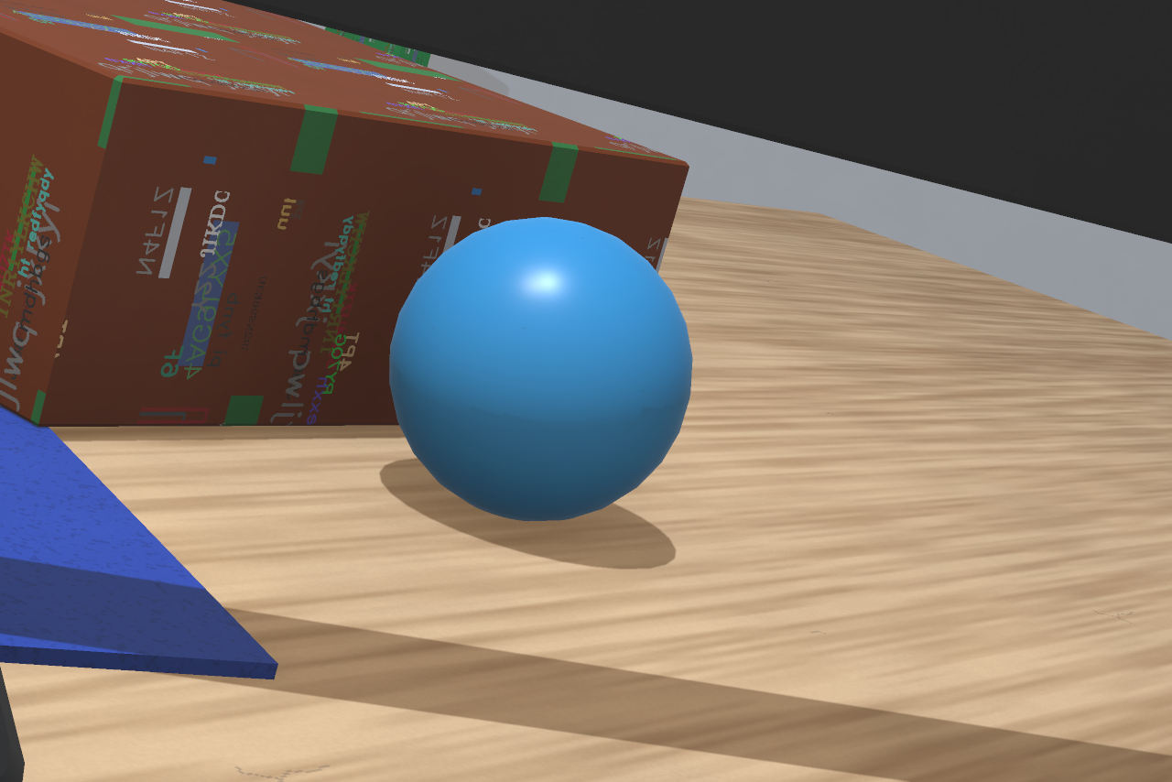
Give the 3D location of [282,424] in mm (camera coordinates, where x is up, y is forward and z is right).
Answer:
(-6, 457, -58)

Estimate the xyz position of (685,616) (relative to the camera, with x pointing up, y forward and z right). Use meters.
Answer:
(-0.040, 0.419, 0.017)

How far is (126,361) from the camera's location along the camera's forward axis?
0.42 metres

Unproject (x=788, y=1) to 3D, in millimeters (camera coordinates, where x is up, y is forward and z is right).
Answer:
(52, 319, 27)

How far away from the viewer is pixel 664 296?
17.15 inches

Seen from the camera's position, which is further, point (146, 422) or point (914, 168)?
point (146, 422)

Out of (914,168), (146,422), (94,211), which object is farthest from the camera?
(146,422)

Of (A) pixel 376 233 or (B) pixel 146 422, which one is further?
(A) pixel 376 233

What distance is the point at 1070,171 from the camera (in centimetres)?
34.1

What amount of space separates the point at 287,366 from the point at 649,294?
0.238 ft

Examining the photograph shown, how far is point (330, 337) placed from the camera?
459mm

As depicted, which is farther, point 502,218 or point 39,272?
point 502,218

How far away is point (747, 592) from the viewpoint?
0.45 m

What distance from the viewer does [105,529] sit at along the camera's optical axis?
0.37m

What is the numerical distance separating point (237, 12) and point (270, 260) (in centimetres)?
15.4

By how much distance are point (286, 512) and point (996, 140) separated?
0.475ft

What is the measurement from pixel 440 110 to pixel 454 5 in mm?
185

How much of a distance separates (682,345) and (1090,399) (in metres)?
0.40

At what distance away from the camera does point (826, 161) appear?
3.40 meters

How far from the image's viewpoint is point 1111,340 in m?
0.99

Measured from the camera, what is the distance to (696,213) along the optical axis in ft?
3.31

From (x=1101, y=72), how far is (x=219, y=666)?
14.9cm

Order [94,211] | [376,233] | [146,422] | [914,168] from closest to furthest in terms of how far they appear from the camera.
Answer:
[914,168] < [94,211] < [146,422] < [376,233]
